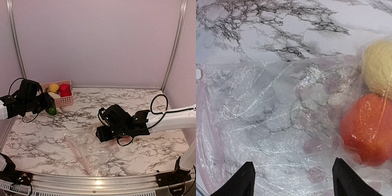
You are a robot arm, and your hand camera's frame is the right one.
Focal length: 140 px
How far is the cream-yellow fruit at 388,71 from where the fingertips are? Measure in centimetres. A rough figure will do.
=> Looks like 13 cm.
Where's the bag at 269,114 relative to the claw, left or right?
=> Confirmed: left.
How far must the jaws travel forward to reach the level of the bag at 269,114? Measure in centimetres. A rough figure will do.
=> Roughly 11 cm.
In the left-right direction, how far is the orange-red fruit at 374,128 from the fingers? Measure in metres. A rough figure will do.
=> I'd say 0.08 m to the right.
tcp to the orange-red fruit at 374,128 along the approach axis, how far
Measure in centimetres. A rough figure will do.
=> About 3 cm along the axis.
